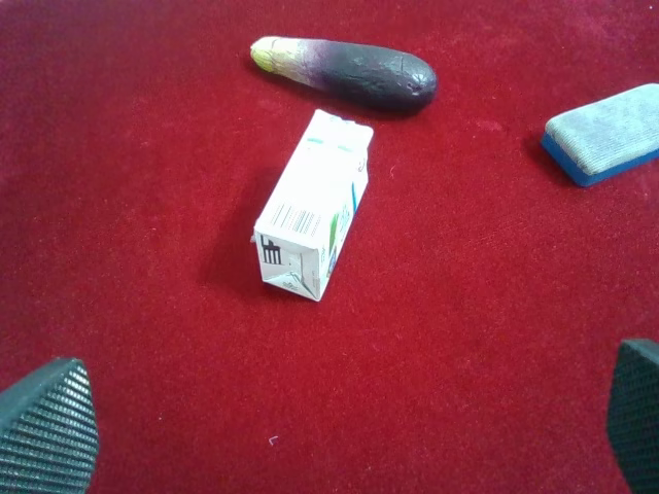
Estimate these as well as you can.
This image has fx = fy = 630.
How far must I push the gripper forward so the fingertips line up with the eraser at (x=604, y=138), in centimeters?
35.6 centimeters along the approach axis.

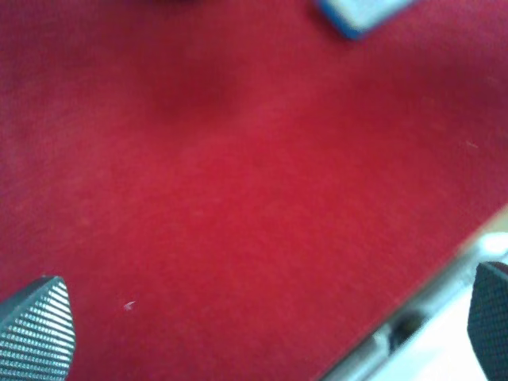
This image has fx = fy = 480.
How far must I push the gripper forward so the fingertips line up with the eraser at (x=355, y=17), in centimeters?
34.3 centimeters along the approach axis.

